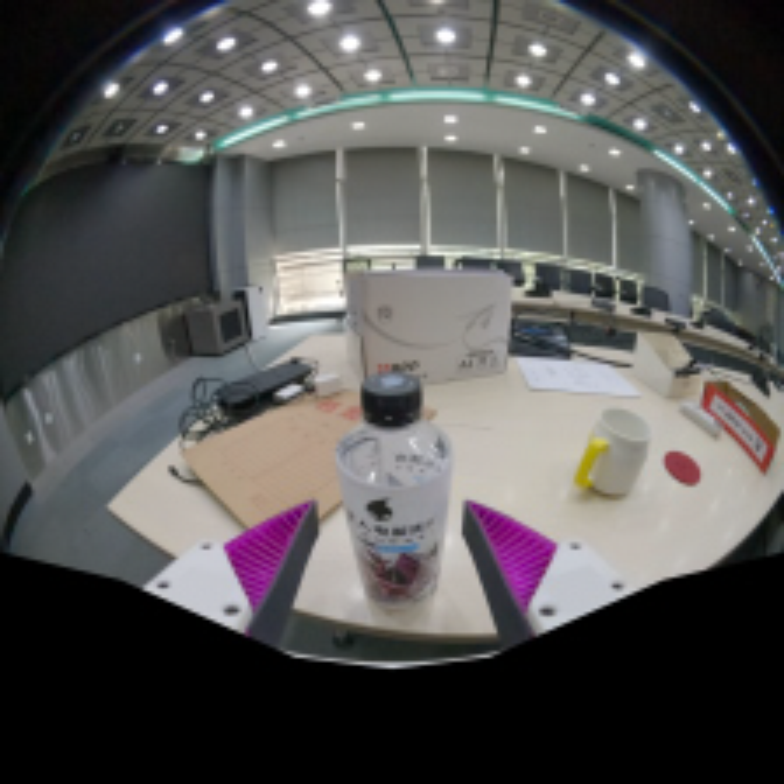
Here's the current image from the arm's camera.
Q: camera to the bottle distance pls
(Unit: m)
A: Around 0.150 m.
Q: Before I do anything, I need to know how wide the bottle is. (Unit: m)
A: roughly 0.054 m
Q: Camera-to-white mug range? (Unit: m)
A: 0.273 m.
